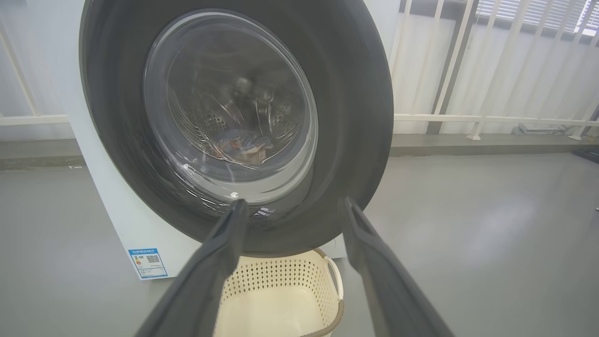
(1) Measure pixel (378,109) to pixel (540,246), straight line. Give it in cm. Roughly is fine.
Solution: about 98 cm
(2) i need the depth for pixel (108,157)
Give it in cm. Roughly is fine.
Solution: about 41 cm
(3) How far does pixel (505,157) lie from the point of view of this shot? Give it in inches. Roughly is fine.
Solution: about 59 in
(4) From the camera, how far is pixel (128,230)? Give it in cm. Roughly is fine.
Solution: about 49 cm
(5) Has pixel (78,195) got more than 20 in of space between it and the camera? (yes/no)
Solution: yes
